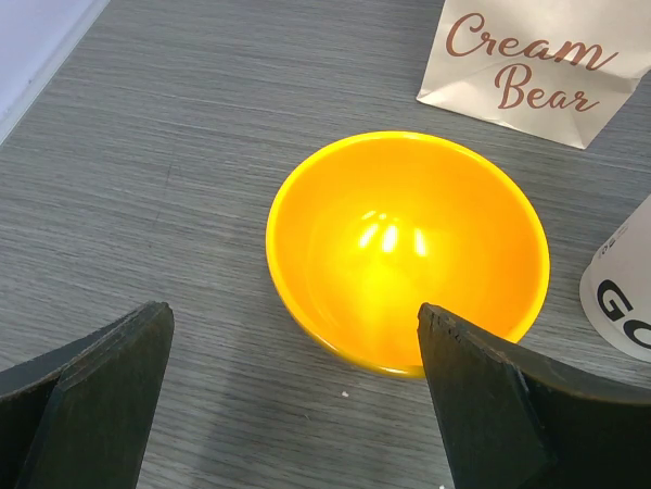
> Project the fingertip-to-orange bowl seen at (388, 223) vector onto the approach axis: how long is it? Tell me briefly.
Close to 6.9 cm.
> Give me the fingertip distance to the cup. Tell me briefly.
Around 14.7 cm to the cup.
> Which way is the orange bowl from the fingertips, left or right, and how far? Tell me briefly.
Estimate: 4.6 cm to the right.
